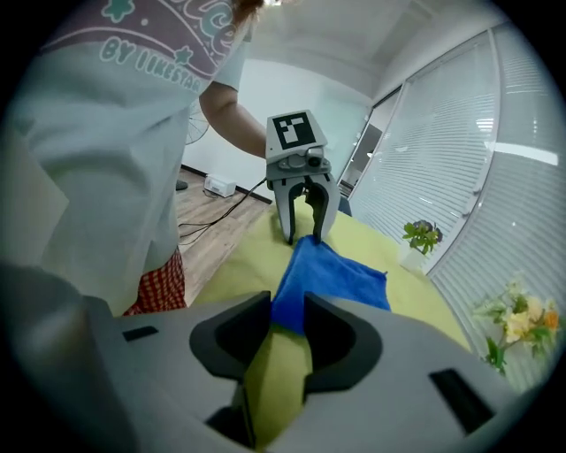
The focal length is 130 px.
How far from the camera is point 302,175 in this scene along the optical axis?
198 millimetres

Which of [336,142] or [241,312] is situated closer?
[241,312]

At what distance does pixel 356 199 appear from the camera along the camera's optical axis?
1.204m

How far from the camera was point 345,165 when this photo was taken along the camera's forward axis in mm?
2013

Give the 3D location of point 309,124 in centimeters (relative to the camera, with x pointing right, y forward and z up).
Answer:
(3.5, 16.7, 14.9)

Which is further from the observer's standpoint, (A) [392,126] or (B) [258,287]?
(A) [392,126]

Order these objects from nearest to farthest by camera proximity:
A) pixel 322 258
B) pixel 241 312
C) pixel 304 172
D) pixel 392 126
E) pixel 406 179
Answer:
pixel 241 312
pixel 322 258
pixel 304 172
pixel 406 179
pixel 392 126

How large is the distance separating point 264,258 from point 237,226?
1.549m

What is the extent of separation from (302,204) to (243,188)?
2.319 m

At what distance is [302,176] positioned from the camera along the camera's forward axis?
20.1 cm

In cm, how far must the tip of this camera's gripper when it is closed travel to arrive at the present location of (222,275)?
5.5

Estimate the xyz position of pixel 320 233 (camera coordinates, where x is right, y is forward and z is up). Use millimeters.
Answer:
(51, 189, -11)

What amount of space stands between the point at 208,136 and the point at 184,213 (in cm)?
178.5

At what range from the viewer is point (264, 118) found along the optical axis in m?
1.932

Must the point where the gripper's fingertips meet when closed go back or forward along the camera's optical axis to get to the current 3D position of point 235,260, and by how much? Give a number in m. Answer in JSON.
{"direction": "forward", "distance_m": 0.033}

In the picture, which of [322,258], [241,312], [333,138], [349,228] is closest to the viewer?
[241,312]

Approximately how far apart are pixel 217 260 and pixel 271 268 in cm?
111.4

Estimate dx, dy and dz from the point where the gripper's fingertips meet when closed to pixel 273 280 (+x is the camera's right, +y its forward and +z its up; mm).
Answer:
(-6, 30, -6)

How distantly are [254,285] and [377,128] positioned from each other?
296.0 cm

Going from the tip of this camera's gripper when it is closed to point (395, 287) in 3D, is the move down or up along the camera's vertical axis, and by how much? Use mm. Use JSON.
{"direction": "down", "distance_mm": 74}

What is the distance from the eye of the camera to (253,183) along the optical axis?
2397mm

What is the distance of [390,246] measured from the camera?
0.442 metres

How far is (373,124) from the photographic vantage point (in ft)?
5.554

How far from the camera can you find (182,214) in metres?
1.352

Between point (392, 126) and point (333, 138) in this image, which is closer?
point (392, 126)

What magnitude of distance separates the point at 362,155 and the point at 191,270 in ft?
9.597

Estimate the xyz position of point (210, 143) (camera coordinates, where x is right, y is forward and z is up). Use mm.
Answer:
(-1458, 2164, 1606)
